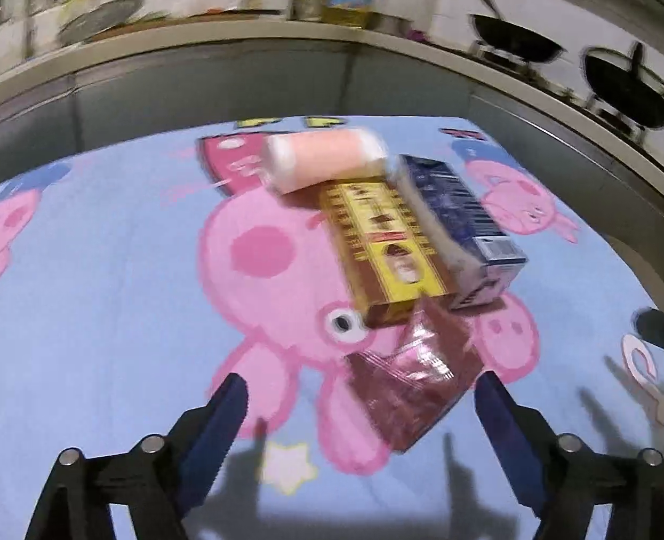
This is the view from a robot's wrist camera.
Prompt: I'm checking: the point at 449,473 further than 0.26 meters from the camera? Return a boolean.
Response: false

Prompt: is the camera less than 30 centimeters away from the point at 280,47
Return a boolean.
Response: false

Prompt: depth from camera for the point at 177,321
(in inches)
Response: Around 7 inches.

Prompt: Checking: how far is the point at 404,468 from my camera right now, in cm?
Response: It's roughly 13 centimeters from the lens.

